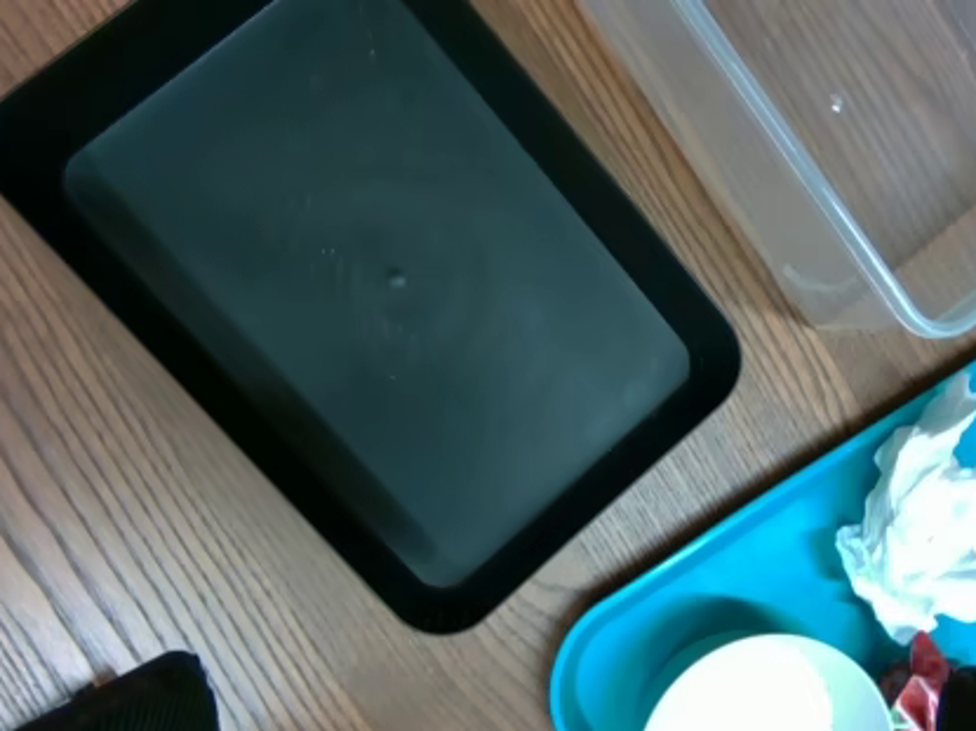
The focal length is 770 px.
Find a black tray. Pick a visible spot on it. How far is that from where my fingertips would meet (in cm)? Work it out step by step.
Where the fingertips would meet: at (570, 696), depth ≈ 9.5 cm
Black tray: at (335, 212), depth ≈ 34.0 cm
Forward = object depth − fingertip depth = 34.0 − 9.5 = 24.5 cm
Right of the fingertips ≈ -10.7 cm
Down from the fingertips ≈ -12.9 cm
Straight-line distance = √(forward² + right² + down²) = √(24.5² + (-10.7)² + (-12.9)²) = 29.7 cm
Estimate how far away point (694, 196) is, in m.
0.37
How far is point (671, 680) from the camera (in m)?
0.35
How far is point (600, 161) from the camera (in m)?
0.36
